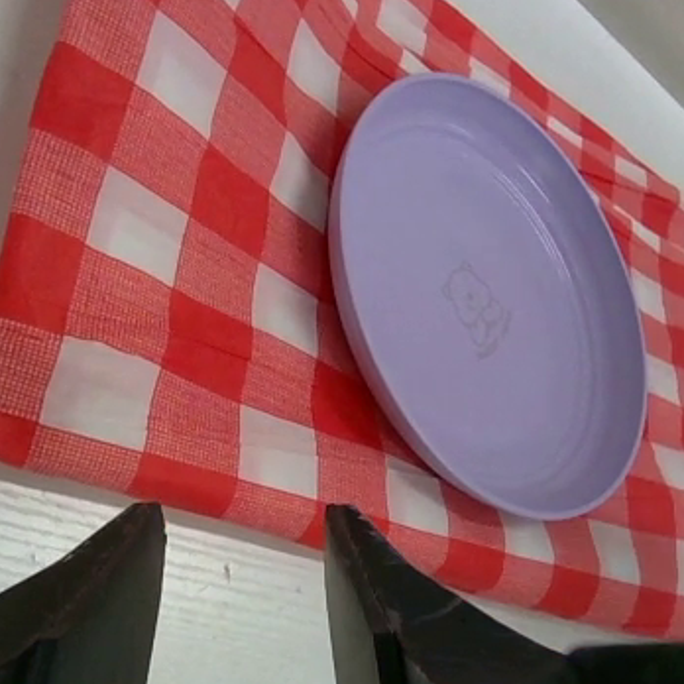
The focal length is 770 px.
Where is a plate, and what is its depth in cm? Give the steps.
Location: (486, 299)
Opposite edges: (382, 93), (589, 508)
Size in the image = √((589 - 382)² + (508 - 93)²) = 464 px
Actual size ≈ 19.2 cm
Depth = focal length × actual size / size in the image = 770 × 19.2 / 464 = 31.9 cm
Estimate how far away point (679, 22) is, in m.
0.528
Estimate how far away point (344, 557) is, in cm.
11.7
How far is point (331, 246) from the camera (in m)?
0.278
